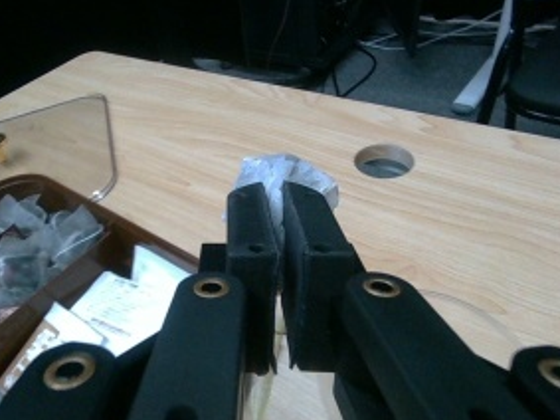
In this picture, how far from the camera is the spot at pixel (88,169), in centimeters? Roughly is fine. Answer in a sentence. The z-distance from the camera to the spot at pixel (88,169) is 43 centimeters.
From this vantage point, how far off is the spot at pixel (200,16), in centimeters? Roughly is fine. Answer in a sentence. In camera coordinates, the spot at pixel (200,16) has a depth of 182 centimeters.
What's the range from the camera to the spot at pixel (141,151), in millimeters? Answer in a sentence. Relative to the camera, the spot at pixel (141,151) sits at a depth of 443 millimeters.
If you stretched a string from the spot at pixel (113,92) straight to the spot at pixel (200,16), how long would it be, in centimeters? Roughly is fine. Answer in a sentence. The straight-line distance between the spot at pixel (113,92) and the spot at pixel (200,16) is 143 centimeters.
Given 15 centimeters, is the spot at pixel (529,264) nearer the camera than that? no
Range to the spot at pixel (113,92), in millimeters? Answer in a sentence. Measured from the camera, the spot at pixel (113,92) is 560 millimeters away.
